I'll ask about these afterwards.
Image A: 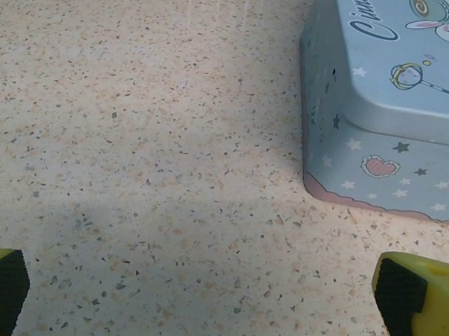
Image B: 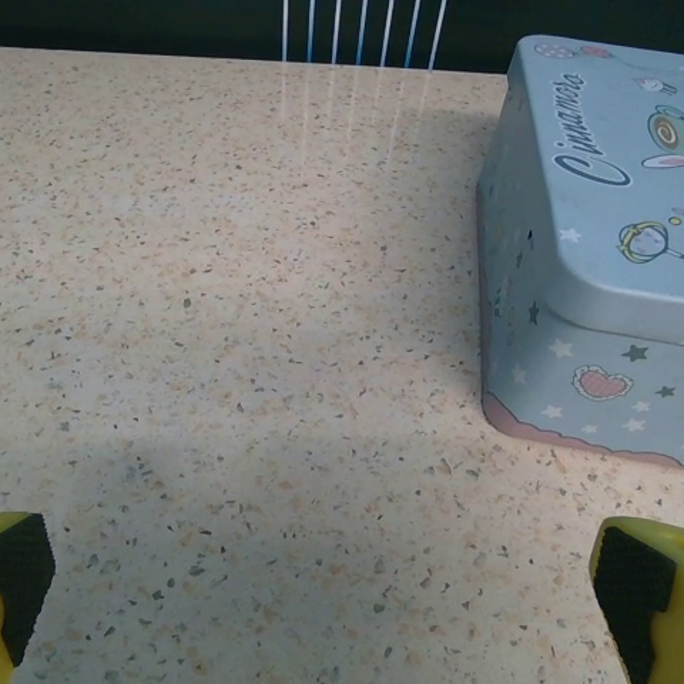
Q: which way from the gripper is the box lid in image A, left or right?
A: right
